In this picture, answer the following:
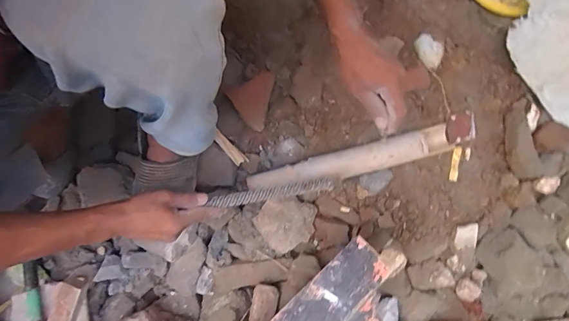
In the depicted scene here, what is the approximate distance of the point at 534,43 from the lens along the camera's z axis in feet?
1.966

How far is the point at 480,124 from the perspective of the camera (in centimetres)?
64.9

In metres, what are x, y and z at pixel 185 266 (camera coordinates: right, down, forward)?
(-0.174, 0.187, 0.639)

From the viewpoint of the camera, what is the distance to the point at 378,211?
644 mm

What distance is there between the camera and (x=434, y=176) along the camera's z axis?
0.642m

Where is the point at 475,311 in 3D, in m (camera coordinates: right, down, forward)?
(0.341, 0.268, 0.645)

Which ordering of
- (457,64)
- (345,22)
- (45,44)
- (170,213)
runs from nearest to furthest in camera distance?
(45,44) → (345,22) → (170,213) → (457,64)

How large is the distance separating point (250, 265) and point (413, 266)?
28.7cm

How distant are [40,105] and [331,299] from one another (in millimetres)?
470

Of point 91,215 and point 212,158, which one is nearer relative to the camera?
point 91,215

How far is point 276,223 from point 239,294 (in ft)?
0.459

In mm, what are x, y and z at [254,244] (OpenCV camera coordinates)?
(-53, 148, 638)

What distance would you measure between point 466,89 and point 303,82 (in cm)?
28.8

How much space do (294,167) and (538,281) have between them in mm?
469

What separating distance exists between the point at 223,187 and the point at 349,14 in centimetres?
35.7

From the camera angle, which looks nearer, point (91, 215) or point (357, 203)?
point (91, 215)

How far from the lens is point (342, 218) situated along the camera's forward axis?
0.640m

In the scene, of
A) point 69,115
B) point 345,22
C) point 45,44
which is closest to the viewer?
point 45,44

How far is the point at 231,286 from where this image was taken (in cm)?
62.6

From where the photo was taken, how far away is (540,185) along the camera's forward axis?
649mm

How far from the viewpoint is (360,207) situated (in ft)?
2.128

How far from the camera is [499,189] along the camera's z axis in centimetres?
64.8
